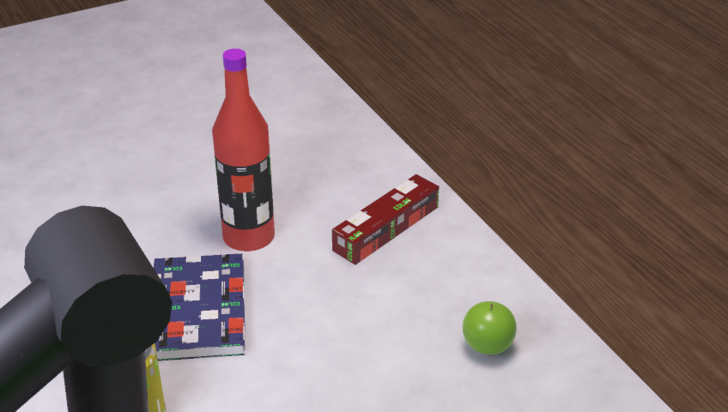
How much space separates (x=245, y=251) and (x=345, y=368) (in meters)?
0.271

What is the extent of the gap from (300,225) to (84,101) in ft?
1.695

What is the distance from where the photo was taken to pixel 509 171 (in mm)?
3096

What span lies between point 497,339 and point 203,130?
0.685 meters

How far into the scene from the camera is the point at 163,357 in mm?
1356

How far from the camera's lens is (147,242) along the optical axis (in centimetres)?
154.2

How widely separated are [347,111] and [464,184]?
4.154 ft

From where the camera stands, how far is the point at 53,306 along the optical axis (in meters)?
0.793

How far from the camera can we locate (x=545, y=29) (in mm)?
3772

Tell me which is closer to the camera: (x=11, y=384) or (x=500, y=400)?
(x=11, y=384)

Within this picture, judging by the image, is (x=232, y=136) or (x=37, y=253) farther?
(x=232, y=136)

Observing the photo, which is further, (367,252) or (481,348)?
(367,252)

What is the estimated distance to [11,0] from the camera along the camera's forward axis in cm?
393.2

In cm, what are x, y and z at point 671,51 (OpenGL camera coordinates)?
(105.5, 52.8, -365.0)

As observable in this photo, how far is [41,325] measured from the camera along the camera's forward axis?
790 mm

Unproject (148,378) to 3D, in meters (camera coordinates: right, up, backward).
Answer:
(-0.244, -0.195, -1.209)

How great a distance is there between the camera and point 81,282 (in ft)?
2.565
